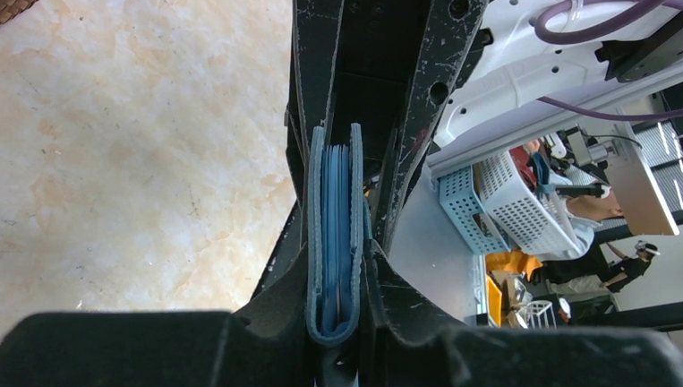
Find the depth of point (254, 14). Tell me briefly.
Depth: 53.7 cm.
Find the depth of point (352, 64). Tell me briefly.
Depth: 18.4 cm.
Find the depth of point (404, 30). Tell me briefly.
Depth: 17.1 cm.
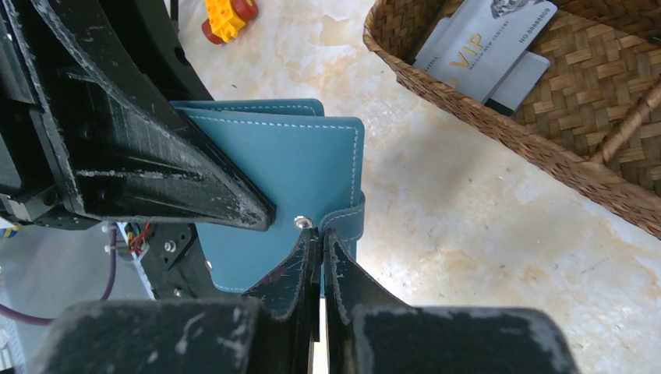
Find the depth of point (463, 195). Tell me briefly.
Depth: 25.0 cm.
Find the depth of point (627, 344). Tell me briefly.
Depth: 20.0 cm.
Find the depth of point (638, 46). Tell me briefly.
Depth: 20.4 cm.
